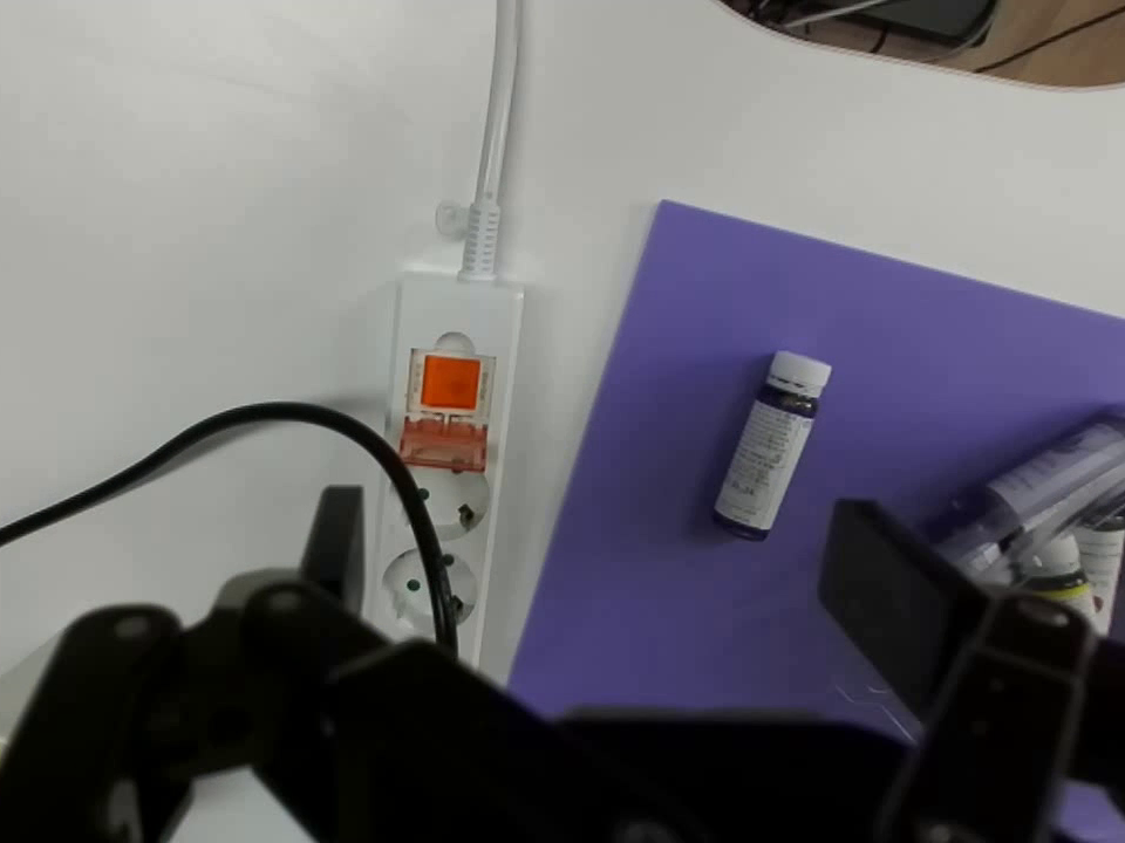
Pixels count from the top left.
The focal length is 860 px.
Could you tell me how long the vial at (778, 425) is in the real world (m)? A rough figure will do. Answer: approximately 0.08 m
